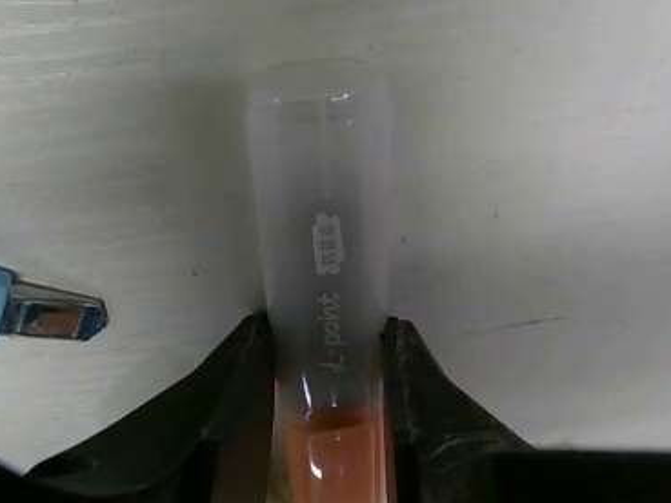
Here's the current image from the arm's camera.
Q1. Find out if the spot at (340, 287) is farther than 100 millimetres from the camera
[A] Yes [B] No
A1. [A]

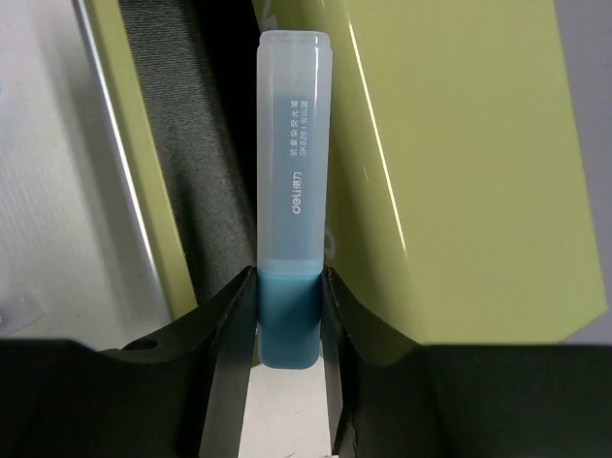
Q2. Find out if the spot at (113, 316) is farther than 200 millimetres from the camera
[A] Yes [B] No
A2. [A]

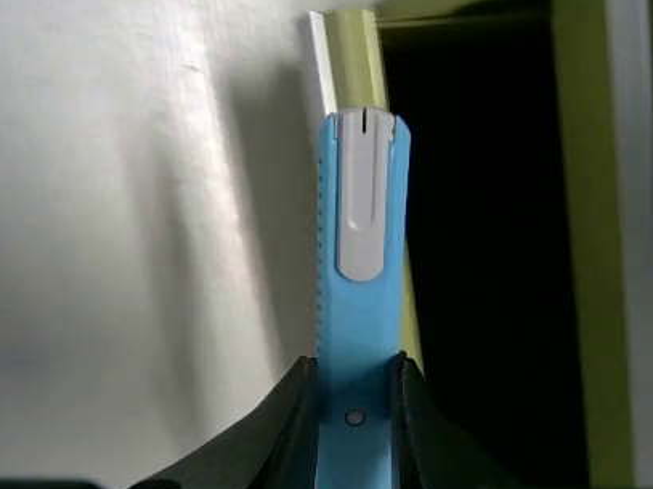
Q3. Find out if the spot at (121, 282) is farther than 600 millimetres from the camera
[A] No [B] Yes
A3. [A]

